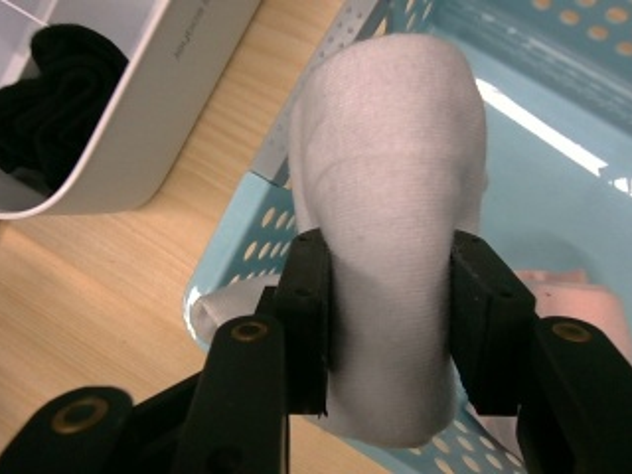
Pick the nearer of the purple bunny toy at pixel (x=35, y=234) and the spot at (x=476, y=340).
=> Not found
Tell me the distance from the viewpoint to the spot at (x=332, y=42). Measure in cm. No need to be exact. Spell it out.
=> Fifteen centimetres
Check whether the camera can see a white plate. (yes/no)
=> No
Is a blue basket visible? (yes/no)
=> Yes
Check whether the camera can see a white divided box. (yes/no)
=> Yes
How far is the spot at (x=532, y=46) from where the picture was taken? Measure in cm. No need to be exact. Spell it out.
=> Twenty-one centimetres
